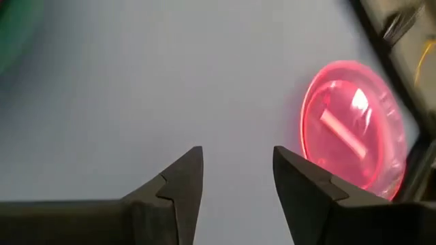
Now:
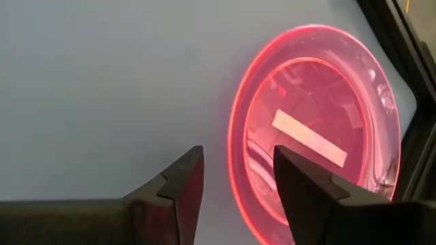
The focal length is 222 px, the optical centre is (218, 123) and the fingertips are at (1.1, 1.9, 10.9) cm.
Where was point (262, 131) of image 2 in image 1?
[316, 121]
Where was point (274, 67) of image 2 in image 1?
[324, 83]
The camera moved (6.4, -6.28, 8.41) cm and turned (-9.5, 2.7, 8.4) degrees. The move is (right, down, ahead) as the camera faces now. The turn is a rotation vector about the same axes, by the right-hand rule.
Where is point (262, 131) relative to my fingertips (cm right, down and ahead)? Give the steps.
Match in image 1: (316, 121)
Lens distortion: small
With the camera's turn undone = (316, 121) rotated by (9.5, -2.7, -8.4) degrees = (302, 71)
Shift in y = 71 - 131 = -60 px
Pixels from centre = 71 - 123 = -52 px
Depth = (focal length * move down - pixels from centre * move ahead) / shift = (222 * (-6.28) - (-52) * 8.41) / (-60) = (-1394.16 - (-437.32)) / (-60) = -956.84 / (-60) = 15.9 cm
Right of the camera = (x - centre x) * depth / focal length = (262 - 218) * 15.9 / 222 = 3.2 cm
Down from the camera = (y - centre y) * depth / focal length = (131 - 123) * 15.9 / 222 = 0.6 cm
From the fingertips = (right, down, depth) - fingertips = (3.2, 0.6, 15.9) - (1.1, 1.9, 10.9) = (2.1, -1.3, 5.0) cm
Between the fingers? no
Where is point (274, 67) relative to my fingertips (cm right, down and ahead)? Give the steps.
Match in image 1: (324, 83)
Lens distortion: small
With the camera's turn undone = (324, 83) rotated by (9.5, -2.7, -8.4) degrees = (307, 30)
Shift in y = 30 - 67 = -37 px
Pixels from centre = 30 - 123 = -93 px
Depth = (focal length * move down - pixels from centre * move ahead) / shift = (222 * (-6.28) - (-93) * 8.41) / (-37) = (-1394.16 - (-782.13)) / (-37) = -612.03 / (-37) = 16.5 cm
Right of the camera = (x - centre x) * depth / focal length = (274 - 218) * 16.5 / 222 = 4.2 cm
Down from the camera = (y - centre y) * depth / focal length = (67 - 123) * 16.5 / 222 = -4.2 cm
From the fingertips = (right, down, depth) - fingertips = (4.2, -4.2, 16.5) - (1.1, 1.9, 10.9) = (3.1, -6.1, 5.6) cm
Between the fingers? no
